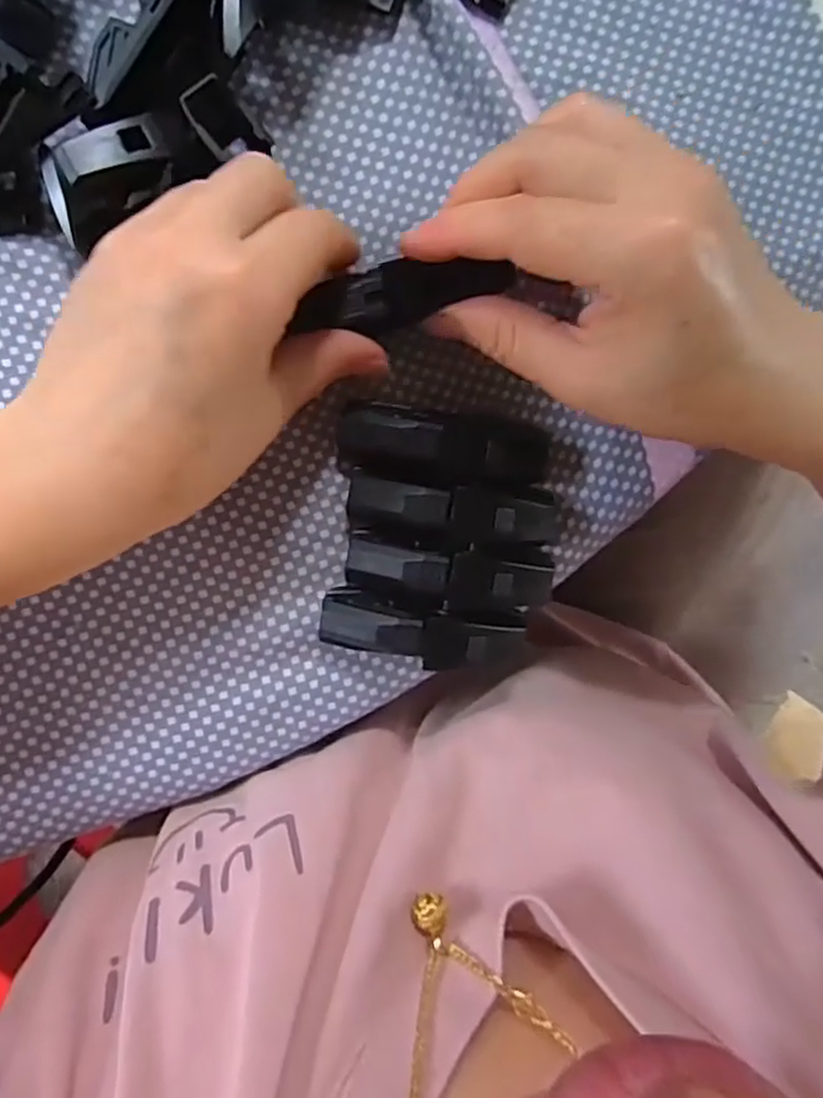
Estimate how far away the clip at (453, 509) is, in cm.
24.4
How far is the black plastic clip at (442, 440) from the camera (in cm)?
24.3
